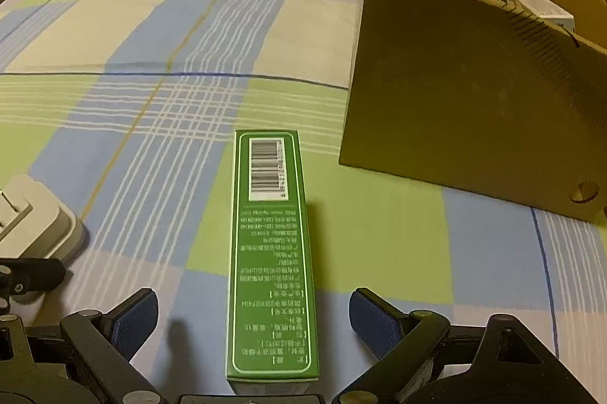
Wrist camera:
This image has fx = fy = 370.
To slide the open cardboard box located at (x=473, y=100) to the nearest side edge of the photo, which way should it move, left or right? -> right
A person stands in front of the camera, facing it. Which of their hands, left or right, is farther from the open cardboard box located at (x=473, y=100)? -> right
